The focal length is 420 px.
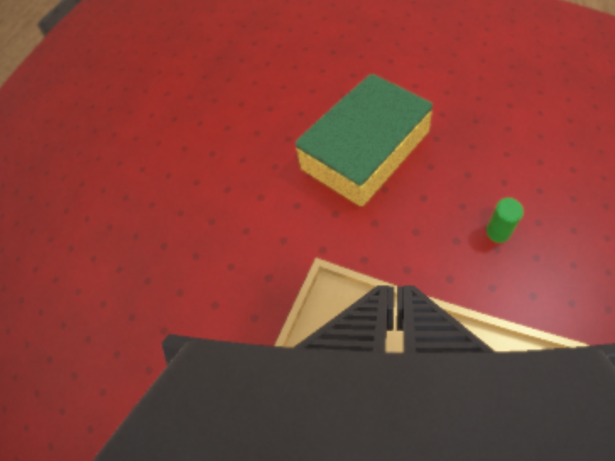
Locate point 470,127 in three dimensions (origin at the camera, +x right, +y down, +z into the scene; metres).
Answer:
(0.138, -0.088, 0.332)

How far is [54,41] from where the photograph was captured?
51.2 cm

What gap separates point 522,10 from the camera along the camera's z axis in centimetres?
41.1

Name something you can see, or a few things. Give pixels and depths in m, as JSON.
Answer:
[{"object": "sponge", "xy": [364, 137], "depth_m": 0.298}, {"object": "cylinder", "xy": [504, 220], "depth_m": 0.253}]

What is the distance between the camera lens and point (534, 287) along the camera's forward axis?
25.9cm

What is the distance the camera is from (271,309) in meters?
0.281

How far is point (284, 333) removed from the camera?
26.1cm

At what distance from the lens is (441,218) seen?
295 millimetres

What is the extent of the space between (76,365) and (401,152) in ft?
0.974

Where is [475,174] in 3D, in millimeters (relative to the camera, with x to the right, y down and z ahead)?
(131, -43, 309)

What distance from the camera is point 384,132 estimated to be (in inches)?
11.71

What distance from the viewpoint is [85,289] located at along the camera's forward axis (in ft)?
1.010
